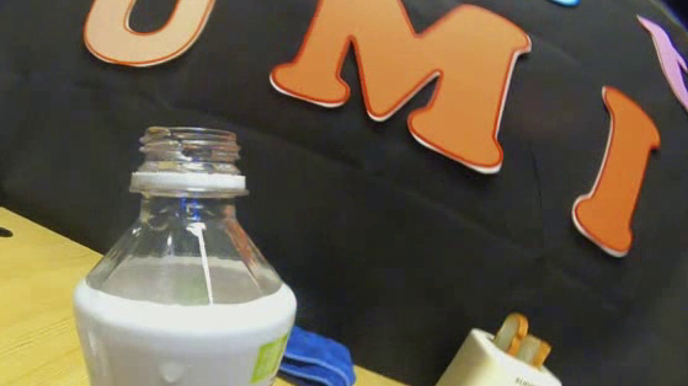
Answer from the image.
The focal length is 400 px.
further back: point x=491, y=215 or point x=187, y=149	point x=491, y=215
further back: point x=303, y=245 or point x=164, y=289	point x=303, y=245
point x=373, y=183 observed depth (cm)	54
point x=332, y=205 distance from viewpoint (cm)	54
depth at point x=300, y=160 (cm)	54
